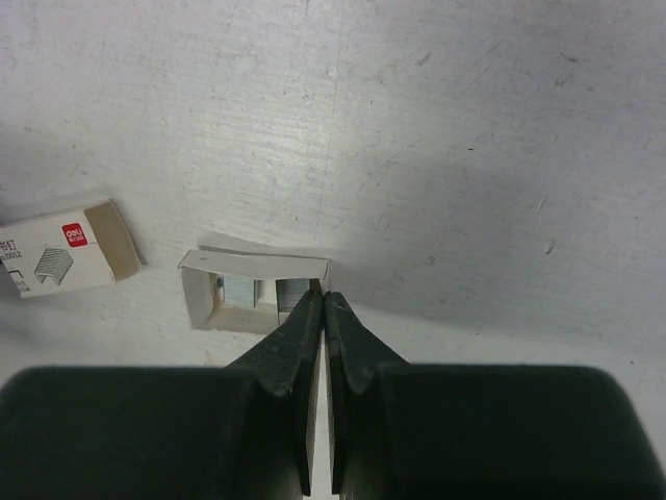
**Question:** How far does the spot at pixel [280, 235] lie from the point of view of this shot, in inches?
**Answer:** It's roughly 5.8 inches from the lens.

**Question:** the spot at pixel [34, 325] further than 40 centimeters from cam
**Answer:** no

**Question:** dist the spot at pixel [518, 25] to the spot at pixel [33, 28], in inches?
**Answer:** Somewhere around 5.7 inches.

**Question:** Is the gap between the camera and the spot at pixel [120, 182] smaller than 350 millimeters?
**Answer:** yes

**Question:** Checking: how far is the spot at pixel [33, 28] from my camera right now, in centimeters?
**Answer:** Approximately 12.8 centimeters.

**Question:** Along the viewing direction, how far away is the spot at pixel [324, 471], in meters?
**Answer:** It's about 0.219 meters away.

